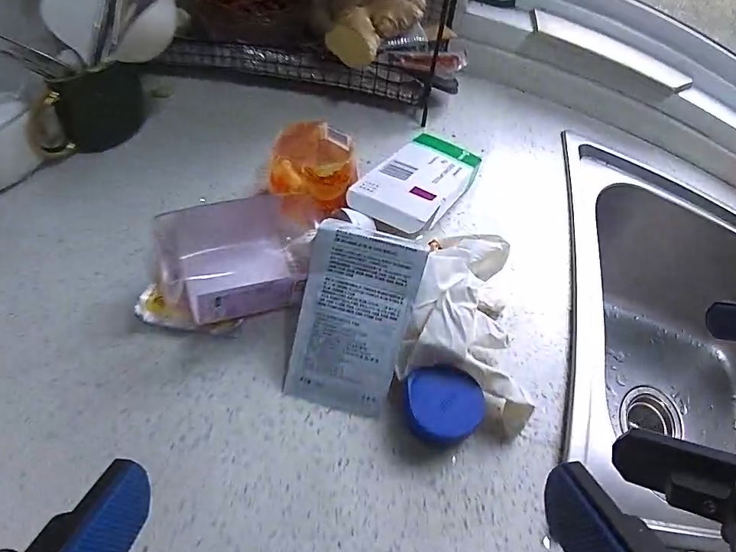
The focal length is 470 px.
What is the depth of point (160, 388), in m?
0.26
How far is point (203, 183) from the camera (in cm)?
35.5
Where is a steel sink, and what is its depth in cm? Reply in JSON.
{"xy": [688, 300], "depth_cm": 49.1}
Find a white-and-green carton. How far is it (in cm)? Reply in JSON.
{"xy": [415, 182], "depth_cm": 30.5}
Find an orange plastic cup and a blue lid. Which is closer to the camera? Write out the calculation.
Orange plastic cup: pixel (314, 167), depth ≈ 28.8 cm
Blue lid: pixel (444, 404), depth ≈ 24.9 cm
Compare the depths: 24.9 < 28.8
Closer: blue lid
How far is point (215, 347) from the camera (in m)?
0.28
